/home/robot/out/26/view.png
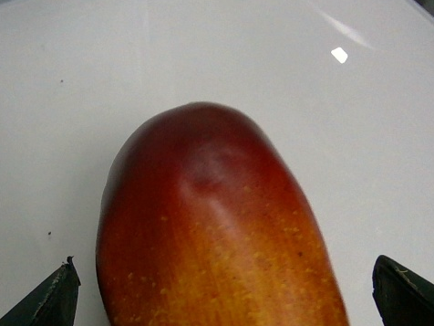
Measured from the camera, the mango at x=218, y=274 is 7.6 cm away.
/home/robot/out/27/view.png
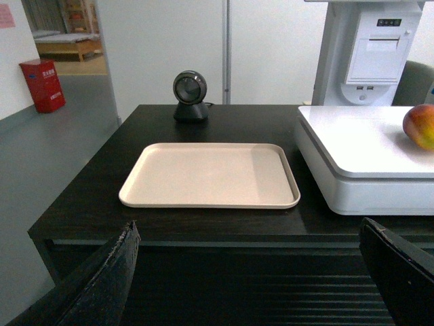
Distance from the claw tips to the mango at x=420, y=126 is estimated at 43.0 cm.
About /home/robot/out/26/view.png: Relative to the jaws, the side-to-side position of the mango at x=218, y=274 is 0.3 cm to the left.
